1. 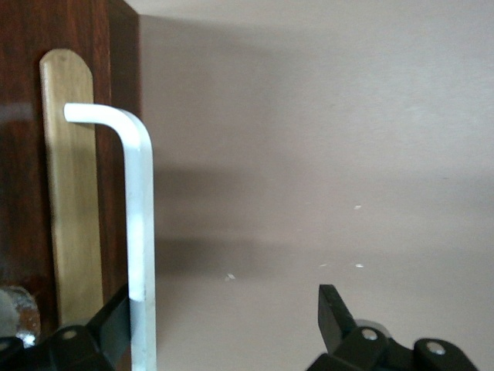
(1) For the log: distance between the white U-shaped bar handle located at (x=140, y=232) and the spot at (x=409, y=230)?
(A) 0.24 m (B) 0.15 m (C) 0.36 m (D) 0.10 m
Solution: A
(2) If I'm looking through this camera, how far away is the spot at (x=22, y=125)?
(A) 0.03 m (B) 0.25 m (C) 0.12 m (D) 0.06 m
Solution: C
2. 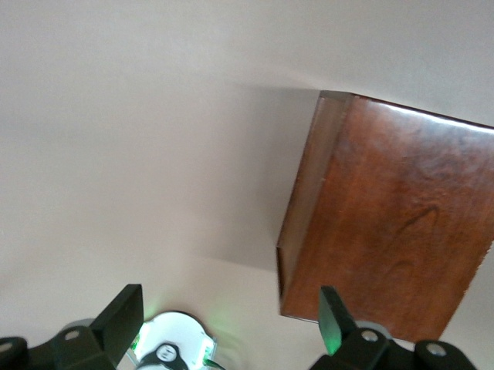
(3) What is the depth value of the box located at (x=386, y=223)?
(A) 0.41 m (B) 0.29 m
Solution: A
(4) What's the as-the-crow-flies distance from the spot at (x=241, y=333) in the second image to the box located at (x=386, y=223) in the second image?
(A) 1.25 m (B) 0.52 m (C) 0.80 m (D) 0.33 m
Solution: B
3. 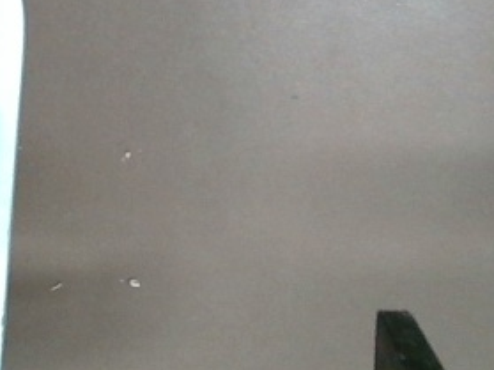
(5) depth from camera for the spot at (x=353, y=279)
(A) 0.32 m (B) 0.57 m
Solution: A
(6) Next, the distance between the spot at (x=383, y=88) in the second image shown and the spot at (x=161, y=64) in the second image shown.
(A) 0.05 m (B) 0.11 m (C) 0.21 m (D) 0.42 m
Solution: D
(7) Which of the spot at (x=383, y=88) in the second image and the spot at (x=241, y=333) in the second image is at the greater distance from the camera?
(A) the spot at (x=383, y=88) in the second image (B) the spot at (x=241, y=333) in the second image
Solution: B
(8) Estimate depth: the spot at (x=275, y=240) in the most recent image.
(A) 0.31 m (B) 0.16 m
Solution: A
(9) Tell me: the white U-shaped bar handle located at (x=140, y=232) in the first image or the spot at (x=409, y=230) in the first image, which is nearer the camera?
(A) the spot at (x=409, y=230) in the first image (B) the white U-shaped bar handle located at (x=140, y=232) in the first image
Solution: B
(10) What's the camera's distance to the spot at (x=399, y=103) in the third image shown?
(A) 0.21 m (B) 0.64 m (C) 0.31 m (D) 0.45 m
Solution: C
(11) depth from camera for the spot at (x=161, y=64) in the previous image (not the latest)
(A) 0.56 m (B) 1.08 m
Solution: A
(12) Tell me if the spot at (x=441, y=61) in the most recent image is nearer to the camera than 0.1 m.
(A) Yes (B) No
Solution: B
